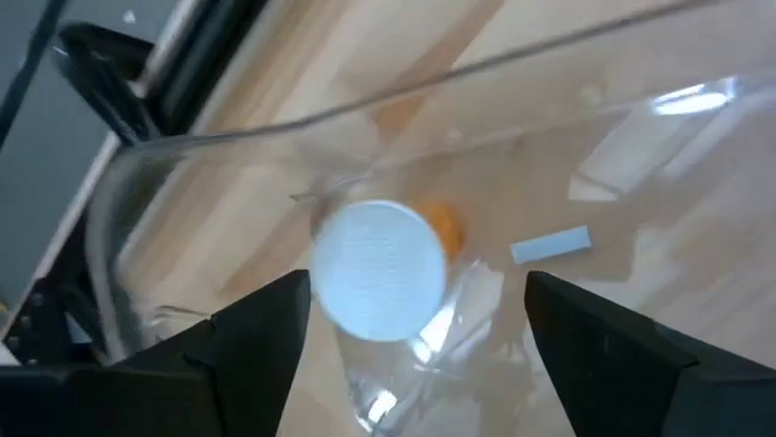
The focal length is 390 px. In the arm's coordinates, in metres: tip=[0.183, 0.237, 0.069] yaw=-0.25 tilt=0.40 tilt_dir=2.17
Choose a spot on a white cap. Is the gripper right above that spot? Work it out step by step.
White cap: pixel (378, 267)
Spot straight below the gripper: (432, 283)
Error right in the image ≈ -0.017 m
Error up in the image ≈ 0.004 m
Image right, in the arm's axes = (cos(yaw), sin(yaw)) = (cos(-0.25), sin(-0.25)) = (0.969, -0.247)
Image up, in the arm's axes = (-sin(yaw), cos(yaw)) = (0.247, 0.969)
Move = error right × image right + error up × image up = -0.017 × (0.969, -0.247) + 0.004 × (0.247, 0.969) = (-0.015, 0.008) m
Target = tip + move = (0.183, 0.237) + (-0.015, 0.008) = (0.168, 0.245) m
Distance to move = √((-0.015)² + 0.008²) = 0.017 m
Lined up (within 0.02 m)? 0.017 < 0.02, so yes
